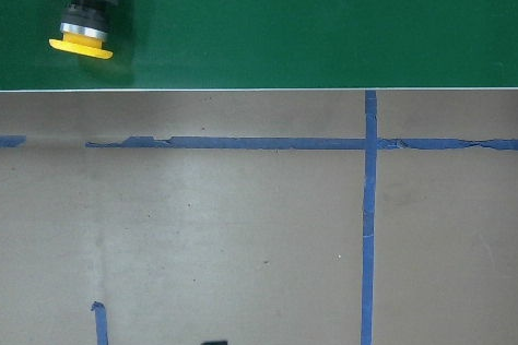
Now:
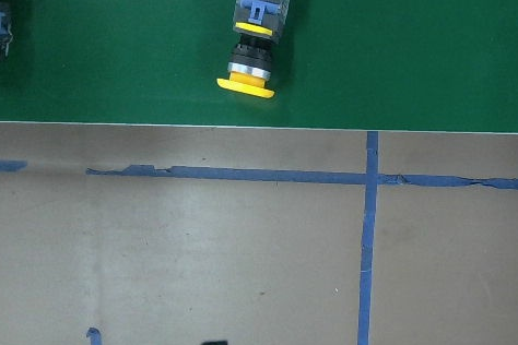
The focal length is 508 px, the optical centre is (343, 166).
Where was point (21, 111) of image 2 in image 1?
[18, 80]
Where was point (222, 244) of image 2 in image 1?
[224, 213]
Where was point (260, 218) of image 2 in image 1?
[261, 187]
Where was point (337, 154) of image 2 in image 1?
[336, 120]
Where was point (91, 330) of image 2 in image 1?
[95, 304]
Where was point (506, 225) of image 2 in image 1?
[506, 186]
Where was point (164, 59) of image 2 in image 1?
[161, 23]
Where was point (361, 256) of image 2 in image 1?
[363, 221]
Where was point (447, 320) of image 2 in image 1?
[450, 283]
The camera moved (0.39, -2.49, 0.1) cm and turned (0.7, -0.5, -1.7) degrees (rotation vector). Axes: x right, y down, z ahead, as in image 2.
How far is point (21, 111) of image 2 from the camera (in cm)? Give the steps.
In image 1: (18, 80)
Lens distortion: small
Corrected for the turn = (18, 80) rotated by (-0.7, 0.5, 1.7) degrees = (27, 77)
Disparity in y = 77 - 111 = -34 px
Pixels from centre = 77 - 166 = -89 px
Depth = (focal length * move down - pixels from centre * move ahead) / disparity = (508 * (-2.49) - (-89) * 0.1) / (-34) = (-1264.92 - (-8.9)) / (-34) = -1256.02 / (-34) = 36.9 cm
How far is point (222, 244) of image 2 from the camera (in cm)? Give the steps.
In image 1: (224, 213)
Lens distortion: small
Corrected for the turn = (224, 213) rotated by (-0.7, 0.5, 1.7) degrees = (227, 216)
Disparity in y = 216 - 244 = -28 px
Pixels from centre = 216 - 166 = 50 px
Depth = (focal length * move down - pixels from centre * move ahead) / disparity = (508 * (-2.49) - 50 * 0.1) / (-28) = (-1264.92 - 5) / (-28) = -1269.92 / (-28) = 45.4 cm
